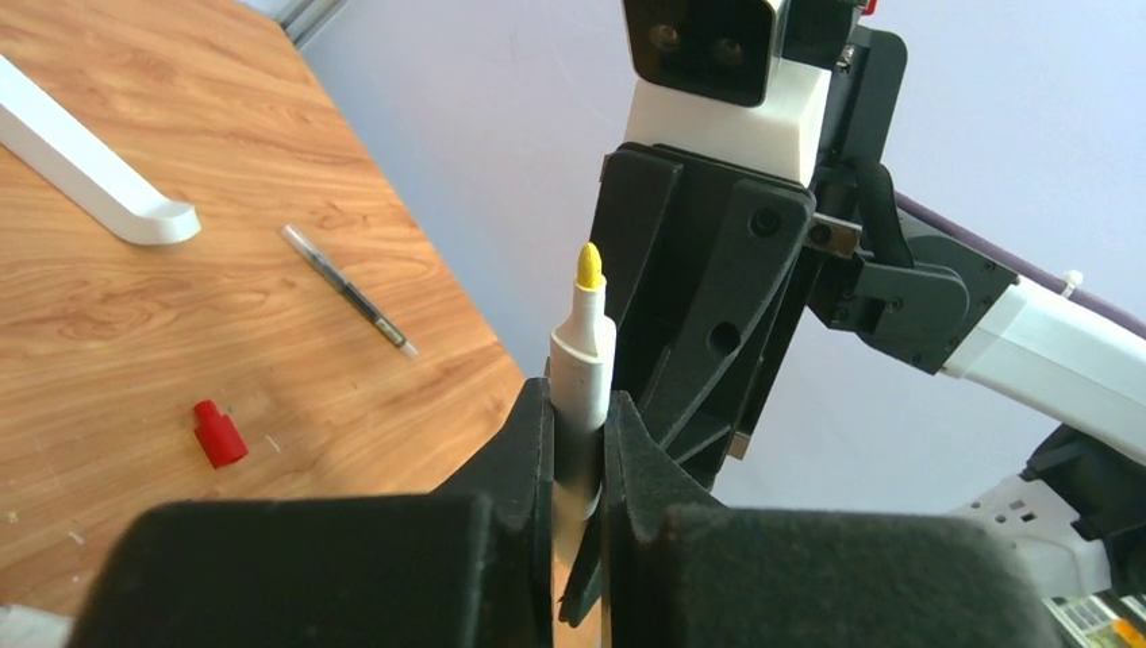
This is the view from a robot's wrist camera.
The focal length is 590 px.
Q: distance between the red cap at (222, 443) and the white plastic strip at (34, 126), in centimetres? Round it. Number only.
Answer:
18
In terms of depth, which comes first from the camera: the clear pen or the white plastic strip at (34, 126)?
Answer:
white plastic strip
